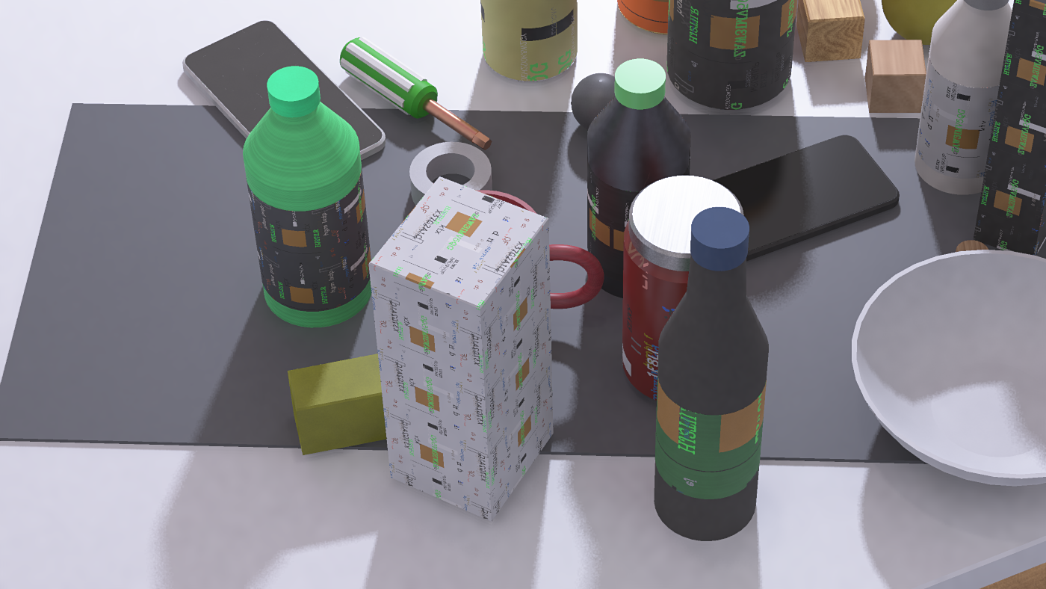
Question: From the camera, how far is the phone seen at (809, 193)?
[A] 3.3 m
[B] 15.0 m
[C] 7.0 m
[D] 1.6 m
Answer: D

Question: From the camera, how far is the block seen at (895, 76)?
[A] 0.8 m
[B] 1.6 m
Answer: B

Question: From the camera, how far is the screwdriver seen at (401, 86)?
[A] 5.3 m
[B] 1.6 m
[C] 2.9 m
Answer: B

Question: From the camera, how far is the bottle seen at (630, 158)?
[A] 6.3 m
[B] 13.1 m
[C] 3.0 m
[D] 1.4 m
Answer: D

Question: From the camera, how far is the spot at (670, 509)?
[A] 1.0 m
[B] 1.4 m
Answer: B

